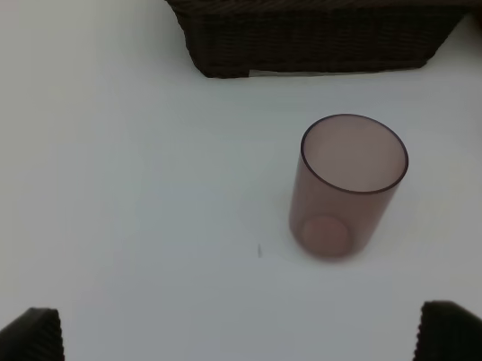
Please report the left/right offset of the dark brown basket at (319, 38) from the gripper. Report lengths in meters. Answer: right by 0.086
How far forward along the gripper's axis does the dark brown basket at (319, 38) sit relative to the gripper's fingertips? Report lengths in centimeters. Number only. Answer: 40.6
